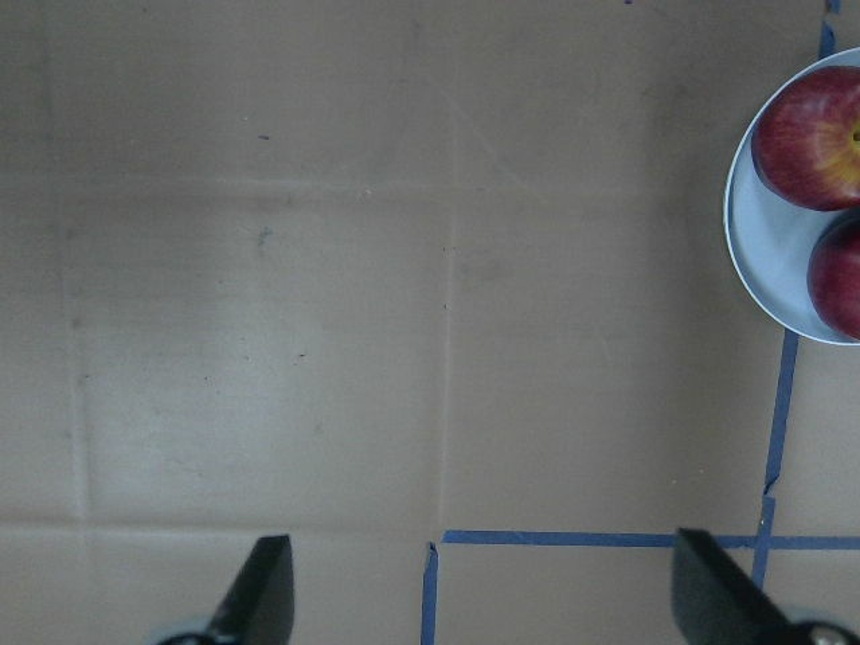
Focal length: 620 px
What depth does the camera see the red apple seen at (x=808, y=131) at in millimeters? Reply in plain English.
The distance from the camera to the red apple seen at (x=808, y=131) is 334 mm.
From the wrist camera view, is the red apple seen at (x=808, y=131) on the gripper's left side?
No
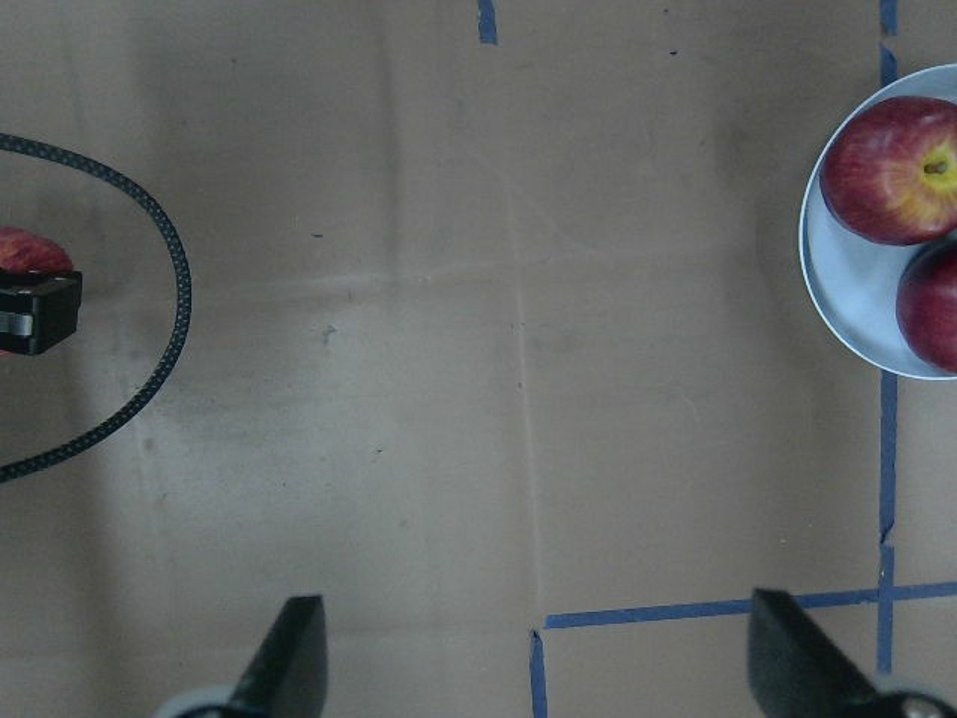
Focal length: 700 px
What depth does the camera see the red apple seen at (x=888, y=171) at in millimeters? Reply in plain English.
The distance from the camera to the red apple seen at (x=888, y=171) is 356 mm.
From the wrist camera view, is the red apple seen at (x=888, y=171) on the gripper's left side?
No
